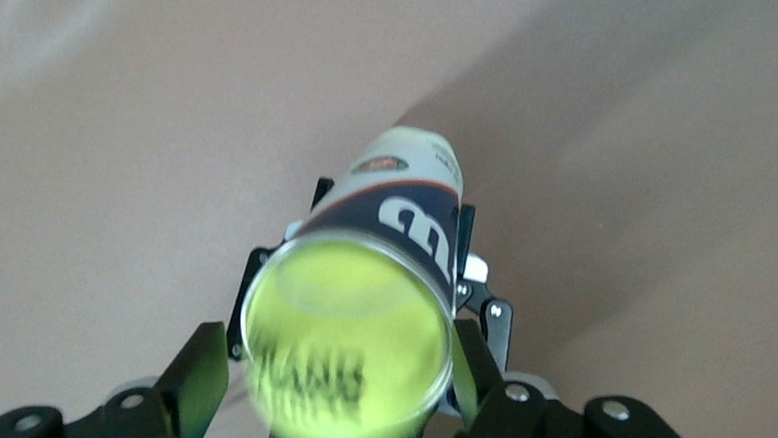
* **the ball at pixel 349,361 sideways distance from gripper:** right: 0.5 cm
